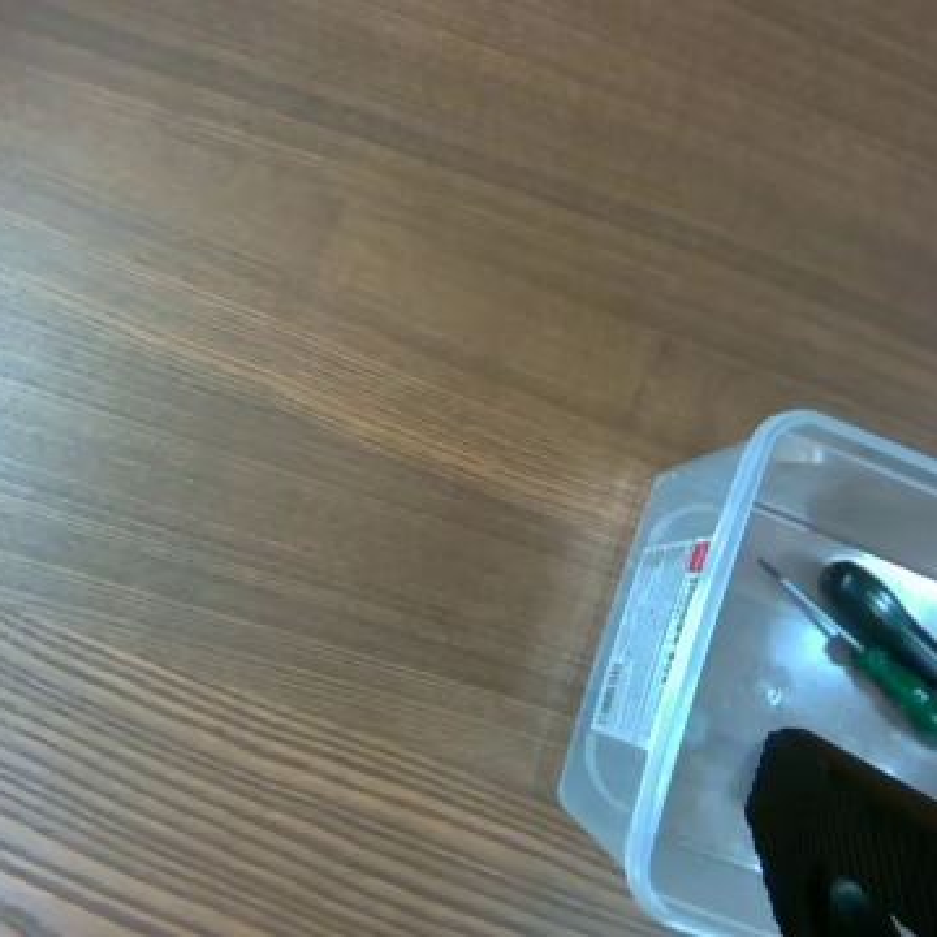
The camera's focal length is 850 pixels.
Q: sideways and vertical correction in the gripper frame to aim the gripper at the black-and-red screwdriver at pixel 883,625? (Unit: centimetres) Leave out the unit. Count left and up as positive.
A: -23.8, -15.9
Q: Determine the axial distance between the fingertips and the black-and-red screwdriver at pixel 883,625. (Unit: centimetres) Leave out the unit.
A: 24.2
